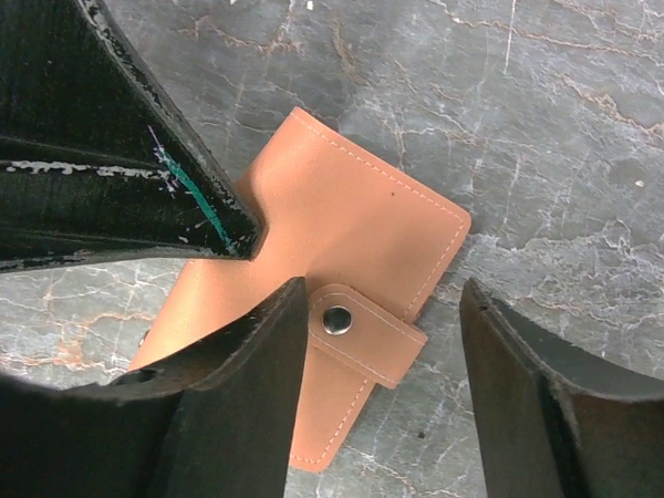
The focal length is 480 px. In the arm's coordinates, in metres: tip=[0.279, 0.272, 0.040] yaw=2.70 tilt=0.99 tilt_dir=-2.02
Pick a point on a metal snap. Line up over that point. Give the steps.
Metal snap: pixel (338, 318)
Going straight down, the gripper lands at: (384, 287)
Error right in the picture ≈ -0.014 m
Error up in the picture ≈ -0.010 m
Picture right, in the arm's axes = (cos(yaw), sin(yaw)) = (cos(2.70), sin(2.70)) = (-0.904, 0.427)
Picture up, in the arm's axes = (-sin(yaw), cos(yaw)) = (-0.427, -0.904)
Move = error right × picture right + error up × picture up = -0.014 × (-0.904, 0.427) + (-0.010) × (-0.427, -0.904) = (0.017, 0.003) m
Goal = tip + move = (0.279, 0.272) + (0.017, 0.003) = (0.296, 0.275) m
Length of the move = √(0.017² + 0.003²) = 0.017 m
Lined up before the move (within 0.02 m)? 0.017 < 0.02, so yes
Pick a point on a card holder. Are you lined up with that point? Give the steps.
Card holder: pixel (363, 231)
Going straight down, the gripper lands at: (384, 287)
Error right in the picture ≈ -0.006 m
Error up in the picture ≈ 0.017 m
Picture right, in the arm's axes = (cos(yaw), sin(yaw)) = (cos(2.70), sin(2.70)) = (-0.904, 0.427)
Picture up, in the arm's axes = (-sin(yaw), cos(yaw)) = (-0.427, -0.904)
Move = error right × picture right + error up × picture up = -0.006 × (-0.904, 0.427) + 0.017 × (-0.427, -0.904) = (-0.002, -0.018) m
Goal = tip + move = (0.279, 0.272) + (-0.002, -0.018) = (0.277, 0.254) m
Length of the move = √((-0.002)² + (-0.018)²) = 0.018 m
Lined up (within 0.02 m)? 0.018 < 0.02, so yes
